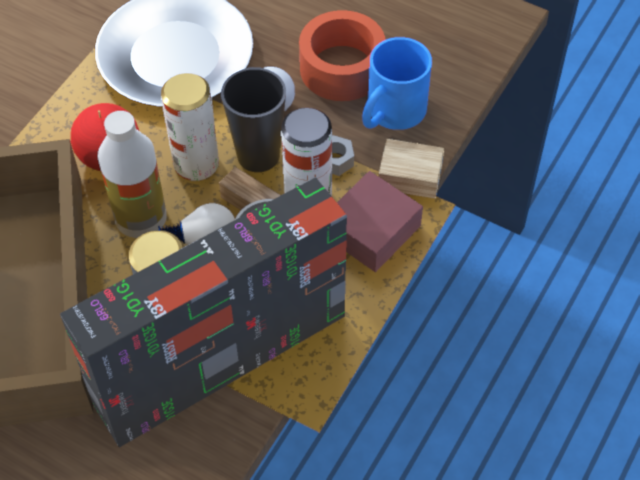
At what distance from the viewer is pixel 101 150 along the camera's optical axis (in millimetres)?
1259

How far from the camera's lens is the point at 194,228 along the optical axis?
1.305 metres

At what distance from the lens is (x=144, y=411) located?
118.6cm

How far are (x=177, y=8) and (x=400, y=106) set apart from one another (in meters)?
0.333

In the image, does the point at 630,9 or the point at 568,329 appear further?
the point at 630,9

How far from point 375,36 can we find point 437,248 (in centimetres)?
68.3

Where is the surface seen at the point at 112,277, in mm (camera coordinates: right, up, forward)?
(-227, -41, 1323)

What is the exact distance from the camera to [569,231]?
2.088 metres

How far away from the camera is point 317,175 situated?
1.301m

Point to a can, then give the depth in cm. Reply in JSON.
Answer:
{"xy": [190, 126], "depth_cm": 130.7}

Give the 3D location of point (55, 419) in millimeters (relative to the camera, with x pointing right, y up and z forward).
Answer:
(-269, -182, 1231)

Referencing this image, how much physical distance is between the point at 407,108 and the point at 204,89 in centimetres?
25.0

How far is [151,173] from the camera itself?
1276 millimetres

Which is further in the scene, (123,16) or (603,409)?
(603,409)

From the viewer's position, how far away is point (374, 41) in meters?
1.449

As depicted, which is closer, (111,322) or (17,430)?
(111,322)

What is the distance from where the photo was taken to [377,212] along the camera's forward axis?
4.332 feet

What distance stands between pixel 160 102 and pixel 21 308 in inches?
11.94
